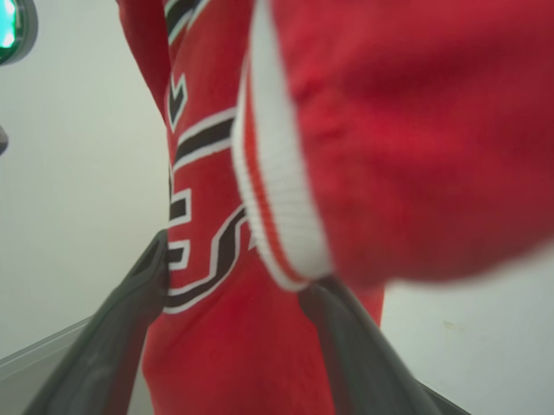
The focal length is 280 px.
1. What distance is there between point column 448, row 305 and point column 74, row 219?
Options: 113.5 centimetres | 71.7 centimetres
71.7 centimetres
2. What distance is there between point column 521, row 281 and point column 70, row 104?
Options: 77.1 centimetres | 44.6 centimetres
77.1 centimetres
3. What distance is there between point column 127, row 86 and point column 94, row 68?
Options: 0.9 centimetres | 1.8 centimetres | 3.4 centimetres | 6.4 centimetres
6.4 centimetres
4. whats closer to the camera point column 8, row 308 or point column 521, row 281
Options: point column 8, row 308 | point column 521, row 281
point column 521, row 281
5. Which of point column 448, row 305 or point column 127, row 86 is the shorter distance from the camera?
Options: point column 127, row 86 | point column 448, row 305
point column 448, row 305
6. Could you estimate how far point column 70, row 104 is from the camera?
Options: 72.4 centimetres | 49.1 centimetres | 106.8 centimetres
49.1 centimetres
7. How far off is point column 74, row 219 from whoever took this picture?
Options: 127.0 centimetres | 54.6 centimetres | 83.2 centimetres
54.6 centimetres
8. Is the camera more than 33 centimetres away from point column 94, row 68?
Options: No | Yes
Yes
